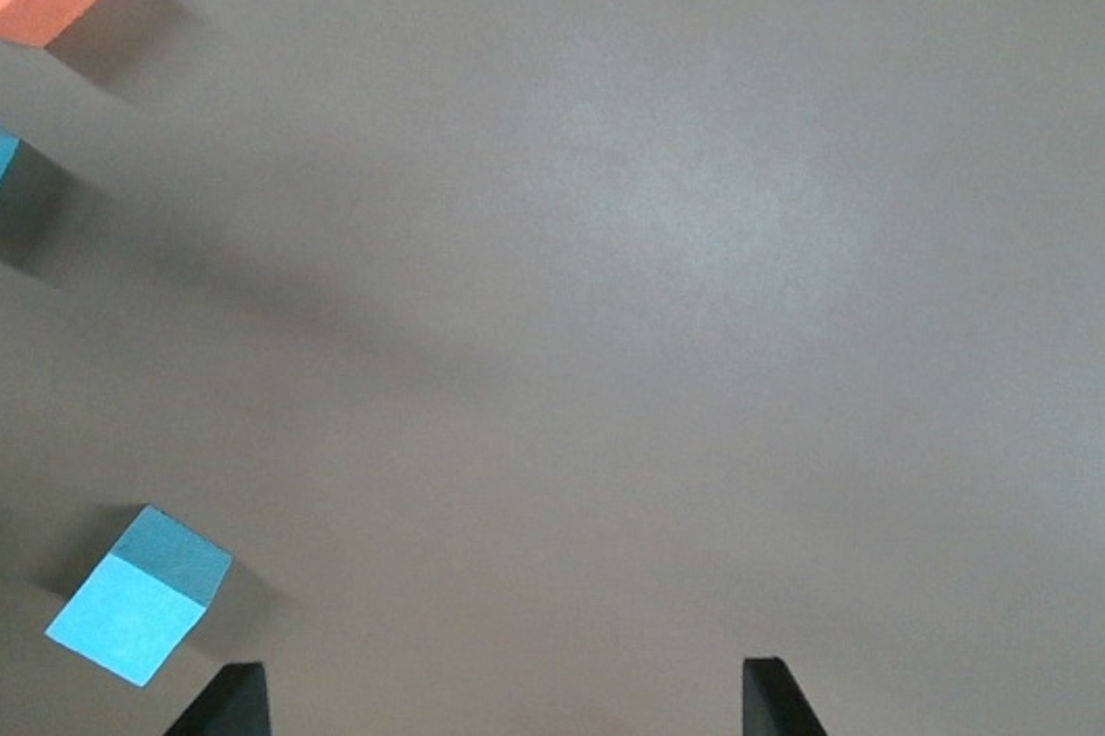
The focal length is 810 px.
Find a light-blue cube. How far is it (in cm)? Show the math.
Position in the image: (150, 589)
Edge pixels: (99, 563), (187, 633)
Apparent size = sqrt((187 - 99)**2 + (633 - 563)**2) = 112 px
True size ~ 5.9 cm
Distance from the camera = focal length * true size / apparent size = 810 * 5.9 / 112 = 42.7 cm
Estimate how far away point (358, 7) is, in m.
0.417
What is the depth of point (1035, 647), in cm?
58.2
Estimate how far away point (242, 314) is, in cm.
45.1
